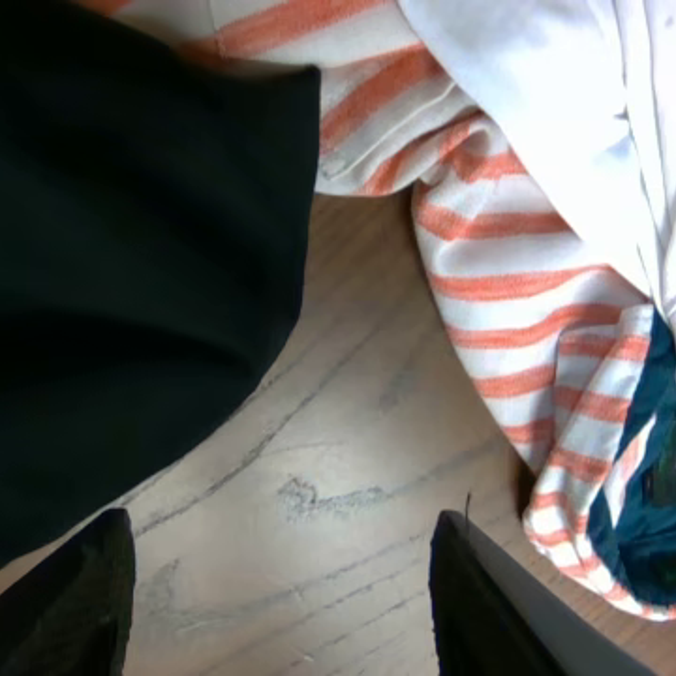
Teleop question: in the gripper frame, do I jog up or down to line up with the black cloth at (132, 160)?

up

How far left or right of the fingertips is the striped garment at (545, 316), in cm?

right 9.0 cm

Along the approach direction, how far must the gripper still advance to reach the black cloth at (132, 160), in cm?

10.5 cm

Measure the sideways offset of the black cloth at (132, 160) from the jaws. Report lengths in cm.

left 4.3 cm

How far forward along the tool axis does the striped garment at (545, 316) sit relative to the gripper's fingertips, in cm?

12.3 cm

